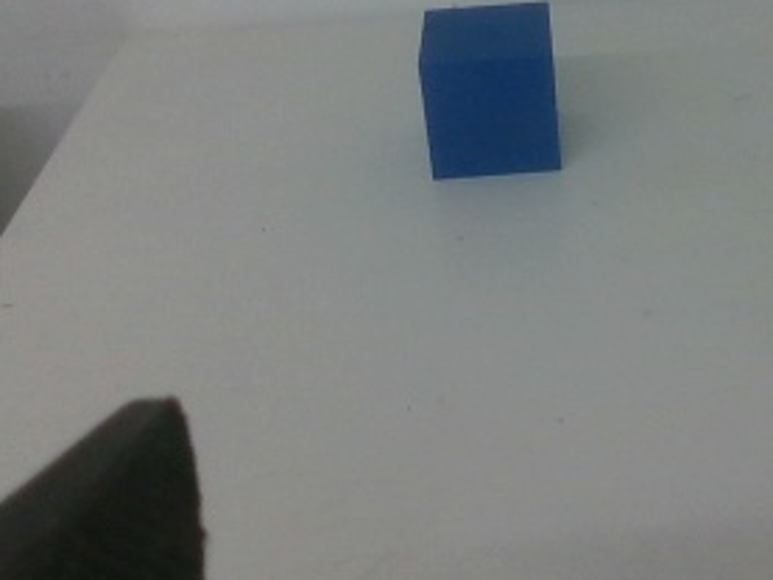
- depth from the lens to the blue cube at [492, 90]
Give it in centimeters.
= 47.1
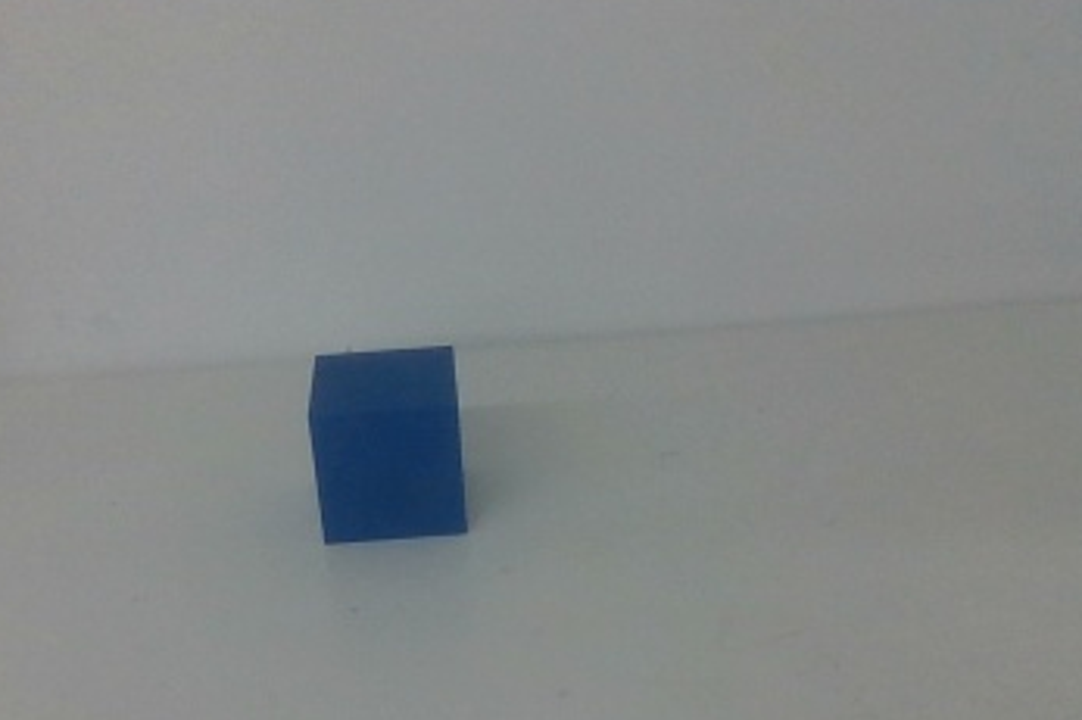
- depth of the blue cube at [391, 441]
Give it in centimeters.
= 47.2
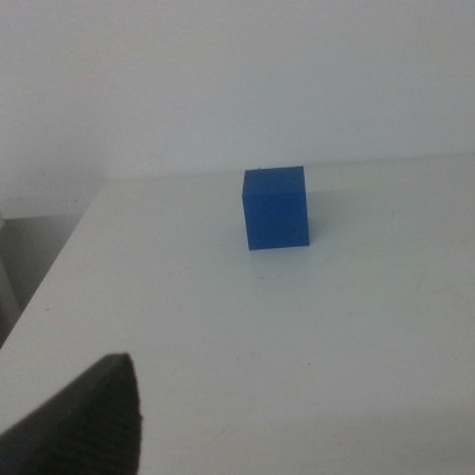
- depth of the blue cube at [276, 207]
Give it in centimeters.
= 47.2
